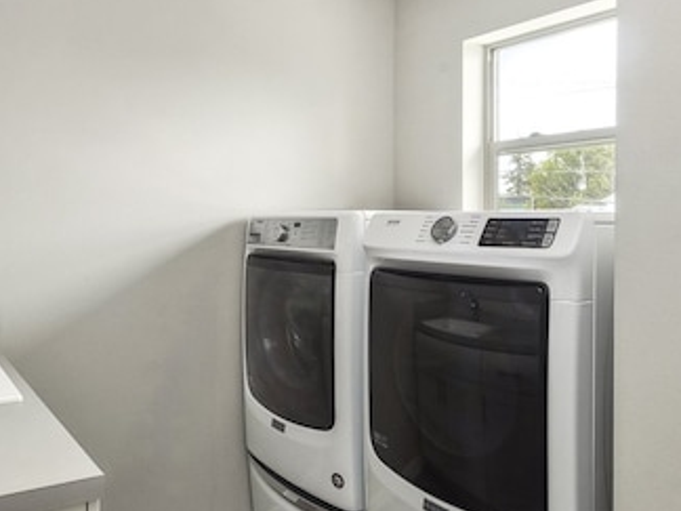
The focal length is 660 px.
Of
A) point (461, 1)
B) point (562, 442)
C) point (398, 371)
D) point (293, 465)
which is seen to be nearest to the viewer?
point (562, 442)

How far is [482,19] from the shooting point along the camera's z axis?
110 inches

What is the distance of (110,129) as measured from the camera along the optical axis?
7.99ft

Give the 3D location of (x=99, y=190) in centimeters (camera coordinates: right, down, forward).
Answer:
(-91, -24, 241)

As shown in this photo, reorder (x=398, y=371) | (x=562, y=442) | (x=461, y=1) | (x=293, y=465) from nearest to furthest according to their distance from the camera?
(x=562, y=442)
(x=398, y=371)
(x=293, y=465)
(x=461, y=1)

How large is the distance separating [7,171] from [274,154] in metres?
1.08

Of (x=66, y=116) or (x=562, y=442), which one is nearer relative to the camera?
(x=562, y=442)

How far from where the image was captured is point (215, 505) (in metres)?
2.70

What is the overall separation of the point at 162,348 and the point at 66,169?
78cm

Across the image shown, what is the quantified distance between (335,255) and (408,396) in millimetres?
524

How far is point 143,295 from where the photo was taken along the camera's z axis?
2522mm

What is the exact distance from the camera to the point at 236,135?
8.99 ft

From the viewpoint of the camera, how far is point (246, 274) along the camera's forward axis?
2625 millimetres

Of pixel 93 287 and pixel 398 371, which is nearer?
pixel 398 371

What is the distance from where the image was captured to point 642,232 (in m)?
1.25

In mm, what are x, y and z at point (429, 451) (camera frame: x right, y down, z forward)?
(229, 511, 1724)

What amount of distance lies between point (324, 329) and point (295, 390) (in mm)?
290

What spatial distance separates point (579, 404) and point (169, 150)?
1810mm

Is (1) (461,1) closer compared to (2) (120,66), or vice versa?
(2) (120,66)

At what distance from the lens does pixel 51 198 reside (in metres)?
2.32

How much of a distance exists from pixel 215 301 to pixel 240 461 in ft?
2.30

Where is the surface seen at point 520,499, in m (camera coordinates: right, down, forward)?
(0.40, 0.55, 1.49)

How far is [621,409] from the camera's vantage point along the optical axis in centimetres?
130
